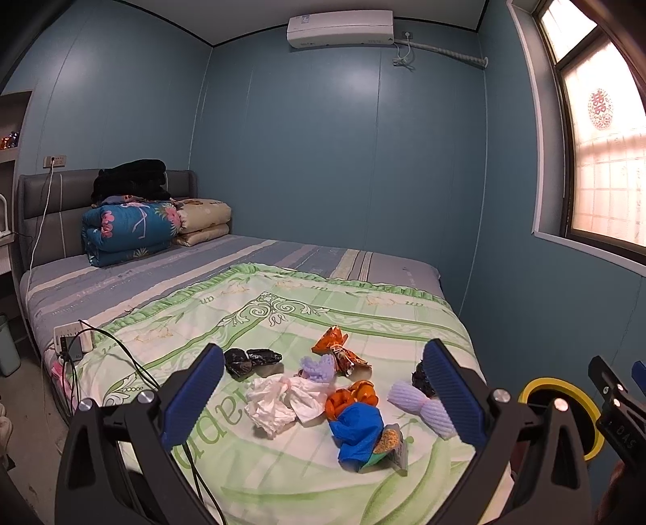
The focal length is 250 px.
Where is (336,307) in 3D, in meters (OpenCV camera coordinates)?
(0.047, 0.106, 0.790)

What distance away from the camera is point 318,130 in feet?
5.654

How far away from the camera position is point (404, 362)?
0.515 metres

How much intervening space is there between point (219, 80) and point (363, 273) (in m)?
2.436

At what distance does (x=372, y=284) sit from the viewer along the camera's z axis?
1.089m

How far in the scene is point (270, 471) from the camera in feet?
0.825

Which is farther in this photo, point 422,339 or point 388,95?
point 388,95

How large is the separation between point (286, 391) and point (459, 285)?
5.725 feet

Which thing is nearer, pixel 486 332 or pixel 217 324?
pixel 217 324

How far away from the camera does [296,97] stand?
1.692 metres

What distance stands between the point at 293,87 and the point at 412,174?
4.131ft

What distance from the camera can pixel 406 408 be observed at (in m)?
0.378

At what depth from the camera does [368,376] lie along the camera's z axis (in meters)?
0.481

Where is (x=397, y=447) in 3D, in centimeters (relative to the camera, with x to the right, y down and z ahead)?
(10.6, 24.3, 27.3)

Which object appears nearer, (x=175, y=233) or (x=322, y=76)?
(x=175, y=233)

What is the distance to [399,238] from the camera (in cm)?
176.3

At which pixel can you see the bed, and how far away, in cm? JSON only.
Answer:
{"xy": [283, 477], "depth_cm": 24.3}

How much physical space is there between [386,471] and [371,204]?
1724 millimetres
